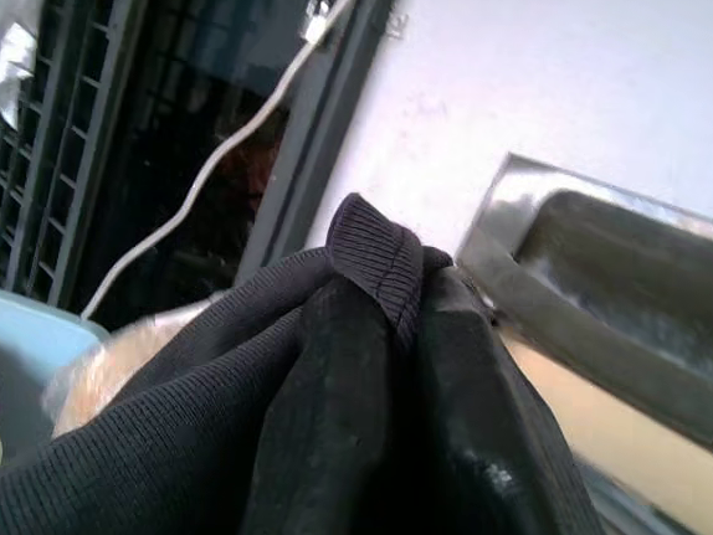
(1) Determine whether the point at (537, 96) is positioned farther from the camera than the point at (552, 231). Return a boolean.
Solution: True
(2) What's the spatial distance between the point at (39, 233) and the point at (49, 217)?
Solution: That's roughly 6 cm.
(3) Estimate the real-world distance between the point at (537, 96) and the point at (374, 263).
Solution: They're about 63 cm apart.
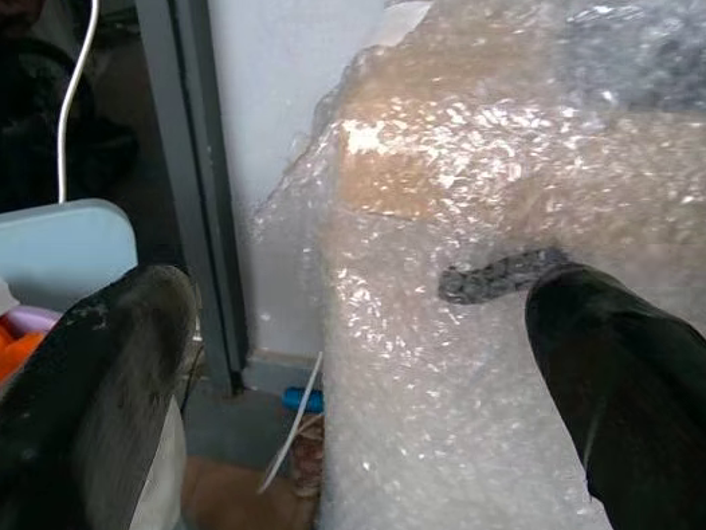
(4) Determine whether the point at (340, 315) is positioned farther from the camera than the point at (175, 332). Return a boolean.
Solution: True
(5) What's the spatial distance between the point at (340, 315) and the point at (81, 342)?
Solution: That's roughly 18 cm.
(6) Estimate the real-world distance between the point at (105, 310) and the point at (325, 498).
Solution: They're about 30 cm apart.
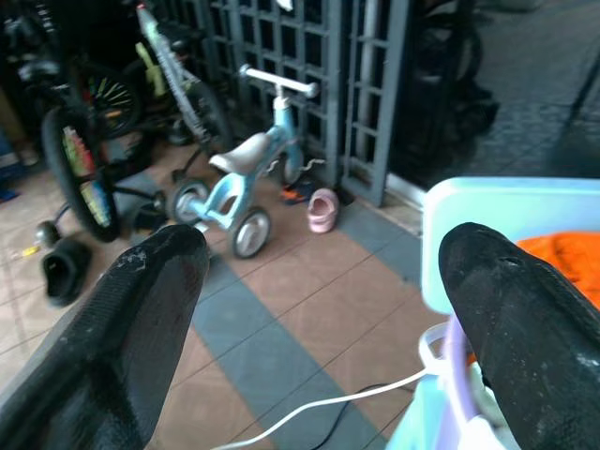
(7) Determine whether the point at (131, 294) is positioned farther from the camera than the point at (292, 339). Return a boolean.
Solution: False
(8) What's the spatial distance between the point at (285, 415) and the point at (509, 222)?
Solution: That's roughly 69 cm.
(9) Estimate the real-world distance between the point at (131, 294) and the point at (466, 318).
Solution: They're about 7 cm apart.
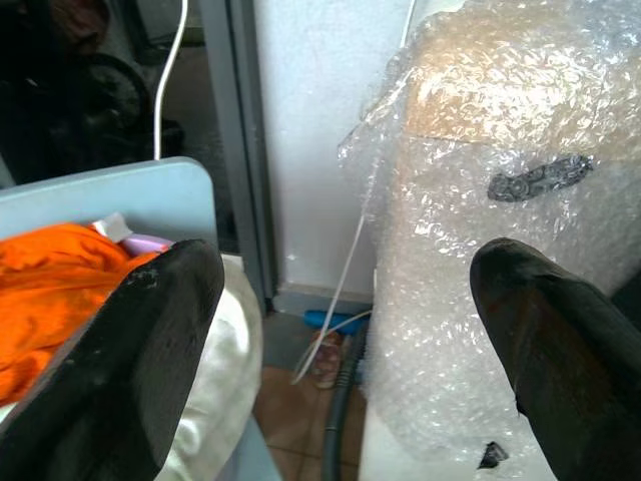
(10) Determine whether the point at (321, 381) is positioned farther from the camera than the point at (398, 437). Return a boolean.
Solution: True
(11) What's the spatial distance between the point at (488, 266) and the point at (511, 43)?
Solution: That's roughly 16 cm.
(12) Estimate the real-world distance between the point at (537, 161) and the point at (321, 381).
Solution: They're about 84 cm apart.
